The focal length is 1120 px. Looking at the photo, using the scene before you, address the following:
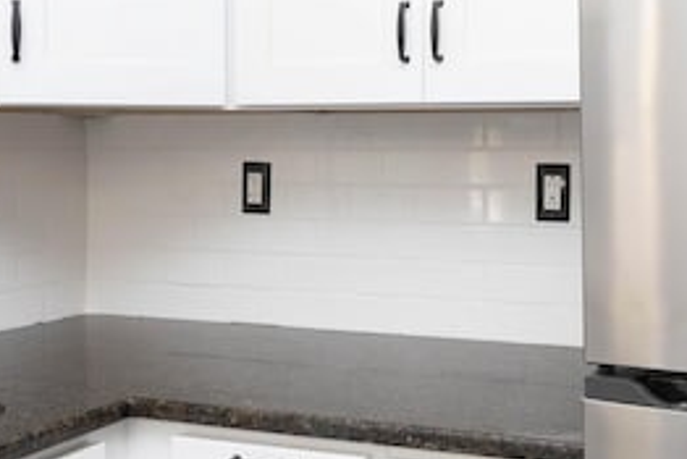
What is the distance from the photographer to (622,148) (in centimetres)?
134

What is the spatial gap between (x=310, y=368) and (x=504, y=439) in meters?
0.53

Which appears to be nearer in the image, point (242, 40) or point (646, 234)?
point (646, 234)

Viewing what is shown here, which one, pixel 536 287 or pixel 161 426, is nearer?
pixel 161 426

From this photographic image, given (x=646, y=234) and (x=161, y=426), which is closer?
(x=646, y=234)

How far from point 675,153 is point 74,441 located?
1002mm

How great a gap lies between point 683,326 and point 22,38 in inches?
47.3

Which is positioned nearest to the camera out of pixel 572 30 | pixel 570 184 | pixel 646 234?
pixel 646 234

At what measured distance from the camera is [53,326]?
2458 mm

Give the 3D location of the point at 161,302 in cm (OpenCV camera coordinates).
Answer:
(-41, 16, 254)

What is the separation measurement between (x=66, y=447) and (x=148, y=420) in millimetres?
138

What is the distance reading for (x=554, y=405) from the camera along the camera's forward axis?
1695 millimetres

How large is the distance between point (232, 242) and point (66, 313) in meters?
0.42

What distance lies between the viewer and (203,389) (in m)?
1.82

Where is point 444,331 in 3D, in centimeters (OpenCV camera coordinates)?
(20, 21, 225)

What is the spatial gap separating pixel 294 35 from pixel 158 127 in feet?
2.06

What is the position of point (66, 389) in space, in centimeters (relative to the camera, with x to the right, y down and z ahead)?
(-44, 26, 184)

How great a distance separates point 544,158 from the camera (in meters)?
2.15

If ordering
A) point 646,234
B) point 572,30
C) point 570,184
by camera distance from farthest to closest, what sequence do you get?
point 570,184, point 572,30, point 646,234

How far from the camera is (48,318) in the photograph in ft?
8.22

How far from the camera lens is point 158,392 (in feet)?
5.90

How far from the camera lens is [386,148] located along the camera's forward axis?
7.51ft

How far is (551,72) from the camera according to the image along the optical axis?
1.81 meters
